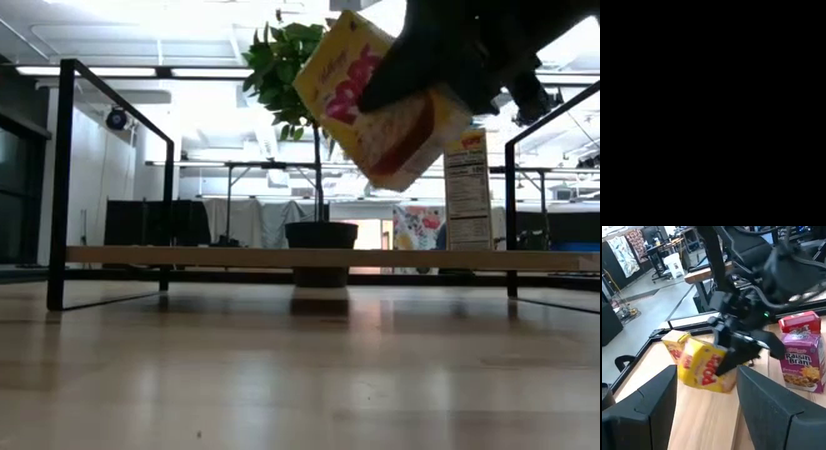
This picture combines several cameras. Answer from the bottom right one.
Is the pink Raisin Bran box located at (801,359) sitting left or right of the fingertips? Right.
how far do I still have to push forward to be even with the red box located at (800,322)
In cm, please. That'd be 33.3 centimetres.
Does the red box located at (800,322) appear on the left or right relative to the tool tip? Right, judging by the image.
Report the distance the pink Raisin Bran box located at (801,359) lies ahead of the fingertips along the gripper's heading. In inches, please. It's 10.3 inches.
